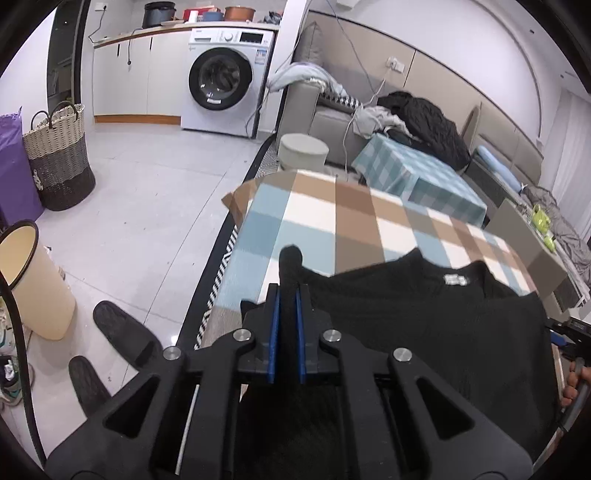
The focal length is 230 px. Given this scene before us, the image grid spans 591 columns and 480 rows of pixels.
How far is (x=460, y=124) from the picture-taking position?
69.07 inches

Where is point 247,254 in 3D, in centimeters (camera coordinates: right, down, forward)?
(-4.4, 2.3, 23.6)

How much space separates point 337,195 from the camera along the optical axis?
36.7cm

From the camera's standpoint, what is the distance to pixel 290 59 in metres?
1.375

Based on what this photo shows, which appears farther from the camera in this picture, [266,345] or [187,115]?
[187,115]

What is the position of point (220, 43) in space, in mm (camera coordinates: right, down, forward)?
(-547, -1491, 1267)

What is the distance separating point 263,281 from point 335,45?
7.180 ft

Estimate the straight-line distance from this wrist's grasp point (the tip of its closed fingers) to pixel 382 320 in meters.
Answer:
0.113

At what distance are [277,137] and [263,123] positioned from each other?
12.34 inches

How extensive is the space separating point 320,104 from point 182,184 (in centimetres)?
105.8

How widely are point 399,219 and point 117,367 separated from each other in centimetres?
82.6

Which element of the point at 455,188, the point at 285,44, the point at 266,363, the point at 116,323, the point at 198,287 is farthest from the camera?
the point at 285,44

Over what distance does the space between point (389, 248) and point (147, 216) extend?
1.023 m

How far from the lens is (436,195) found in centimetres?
91.5

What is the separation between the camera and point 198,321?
0.630 m

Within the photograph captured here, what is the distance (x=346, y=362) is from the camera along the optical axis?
0.200ft

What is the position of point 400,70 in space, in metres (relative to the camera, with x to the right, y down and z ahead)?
(1.045, -1.539, 1.562)

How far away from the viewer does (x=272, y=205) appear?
1.010 ft

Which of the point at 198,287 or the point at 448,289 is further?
the point at 198,287

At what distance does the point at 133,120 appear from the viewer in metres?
1.783

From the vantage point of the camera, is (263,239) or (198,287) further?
(198,287)

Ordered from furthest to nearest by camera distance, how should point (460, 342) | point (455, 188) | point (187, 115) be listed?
point (187, 115), point (455, 188), point (460, 342)

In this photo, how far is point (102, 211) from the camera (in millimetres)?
865

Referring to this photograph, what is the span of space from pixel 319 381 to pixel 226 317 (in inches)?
5.26

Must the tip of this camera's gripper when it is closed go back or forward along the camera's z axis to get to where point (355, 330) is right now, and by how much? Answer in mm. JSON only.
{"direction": "forward", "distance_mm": 49}

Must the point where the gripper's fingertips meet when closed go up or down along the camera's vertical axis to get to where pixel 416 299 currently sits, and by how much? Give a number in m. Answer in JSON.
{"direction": "down", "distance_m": 0.038}

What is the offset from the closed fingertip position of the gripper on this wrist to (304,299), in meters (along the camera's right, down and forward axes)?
(0.007, -0.003, -0.025)
